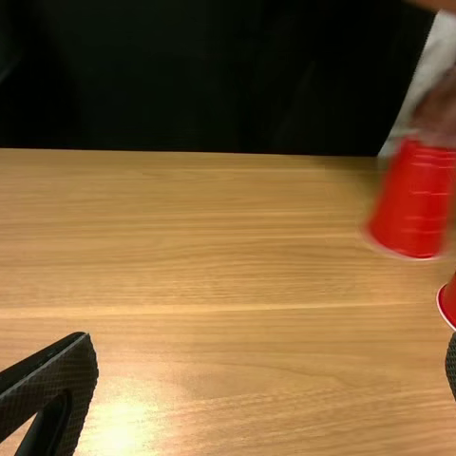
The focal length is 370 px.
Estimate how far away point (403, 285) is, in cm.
35.7
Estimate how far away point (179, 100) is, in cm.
59.4
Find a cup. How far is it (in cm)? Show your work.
Pixel: (407, 227)
Edges: (399, 254), (426, 146)
Span in pixels = sqrt((426 - 399)^2 + (254 - 146)^2) = 111 px
True span ≈ 11.5 cm
Depth = focal length * true span / span in pixels = 370 * 11.5 / 111 = 38.3 cm
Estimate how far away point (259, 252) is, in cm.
38.5
